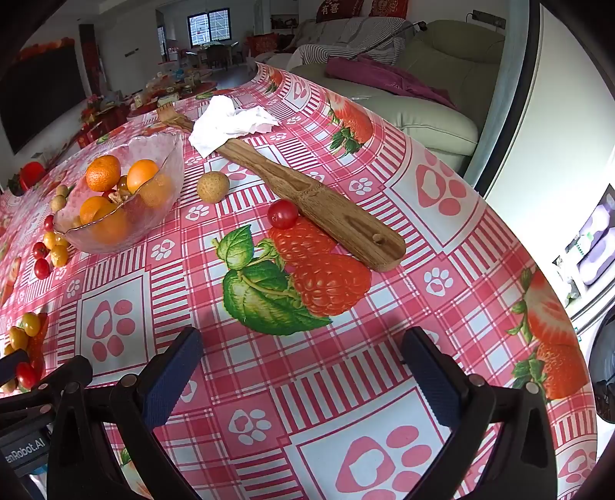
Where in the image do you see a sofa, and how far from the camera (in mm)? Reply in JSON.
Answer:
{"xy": [435, 88], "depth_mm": 656}

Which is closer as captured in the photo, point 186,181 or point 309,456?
point 309,456

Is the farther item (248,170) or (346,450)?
(248,170)

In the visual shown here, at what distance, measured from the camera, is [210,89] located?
128.4 centimetres

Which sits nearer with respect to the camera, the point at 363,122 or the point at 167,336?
the point at 167,336

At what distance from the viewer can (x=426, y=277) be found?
0.13 metres

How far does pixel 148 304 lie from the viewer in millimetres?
122

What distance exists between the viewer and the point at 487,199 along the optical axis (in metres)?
0.52

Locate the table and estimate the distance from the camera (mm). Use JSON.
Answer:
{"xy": [384, 339], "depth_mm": 112}

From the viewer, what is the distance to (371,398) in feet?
0.31

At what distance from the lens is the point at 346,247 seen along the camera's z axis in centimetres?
14.0

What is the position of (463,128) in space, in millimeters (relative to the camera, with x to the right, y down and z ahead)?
(479, -396, 490)

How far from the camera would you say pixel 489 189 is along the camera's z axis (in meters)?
0.50

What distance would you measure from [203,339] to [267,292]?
0.04m

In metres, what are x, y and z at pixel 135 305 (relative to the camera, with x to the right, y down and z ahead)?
(-0.105, 0.027, 0.121)

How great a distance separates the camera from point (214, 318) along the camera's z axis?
0.12 meters

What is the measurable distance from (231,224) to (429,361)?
144 millimetres

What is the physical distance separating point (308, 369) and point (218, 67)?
4798mm

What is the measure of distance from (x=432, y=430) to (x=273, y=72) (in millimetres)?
497
